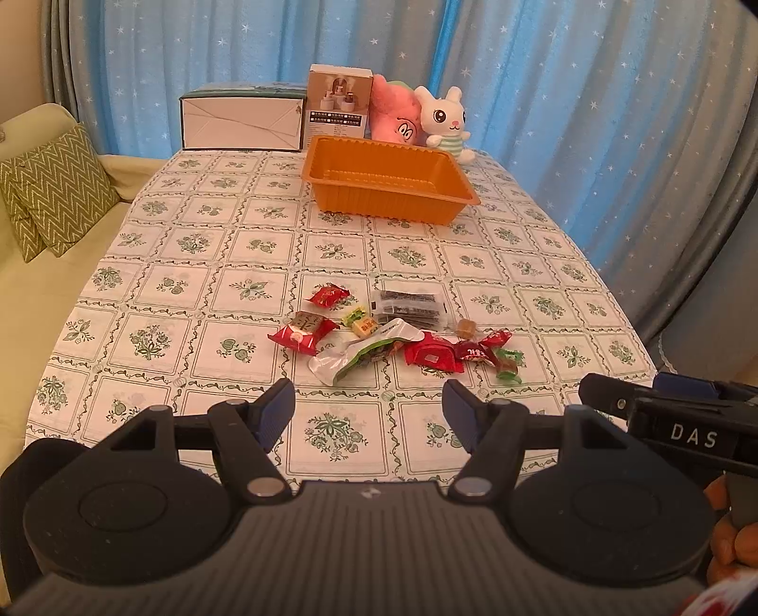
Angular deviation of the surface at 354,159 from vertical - 11 degrees
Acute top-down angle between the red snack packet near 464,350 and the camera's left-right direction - 3 degrees
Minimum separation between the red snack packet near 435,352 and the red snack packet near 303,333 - 7.6cm
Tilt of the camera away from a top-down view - 45 degrees
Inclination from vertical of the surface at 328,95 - 3 degrees
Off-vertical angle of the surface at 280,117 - 3 degrees
